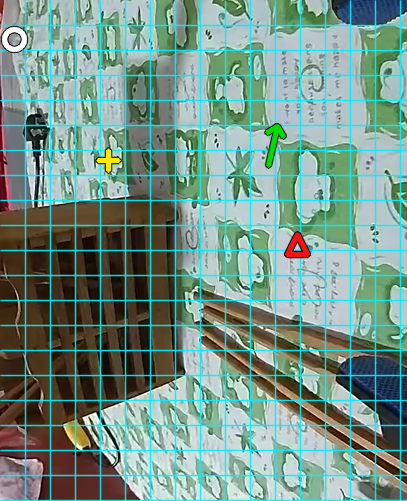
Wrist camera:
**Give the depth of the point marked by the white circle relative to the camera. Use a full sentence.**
Seen from the camera, the point marked by the white circle lies at a depth of 19.2 inches.

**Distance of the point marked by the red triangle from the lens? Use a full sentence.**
The point marked by the red triangle is at a depth of 7.5 inches.

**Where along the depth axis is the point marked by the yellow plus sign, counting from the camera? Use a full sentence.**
Along the camera's viewing axis, the point marked by the yellow plus sign is 13.0 inches out.

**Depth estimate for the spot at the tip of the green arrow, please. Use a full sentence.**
In this image, the depth of the spot at the tip of the green arrow is roughly 7.1 inches.

